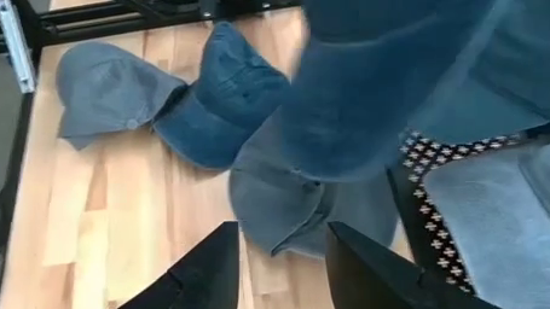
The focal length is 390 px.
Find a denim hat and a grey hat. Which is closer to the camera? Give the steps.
Denim hat: pixel (207, 124), depth: about 55.7 cm
Grey hat: pixel (287, 205), depth: about 49.5 cm
Compare the depths: 49.5 < 55.7
Closer to the camera: grey hat
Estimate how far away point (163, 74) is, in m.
0.59
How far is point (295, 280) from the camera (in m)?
0.48
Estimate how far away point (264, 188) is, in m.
0.51
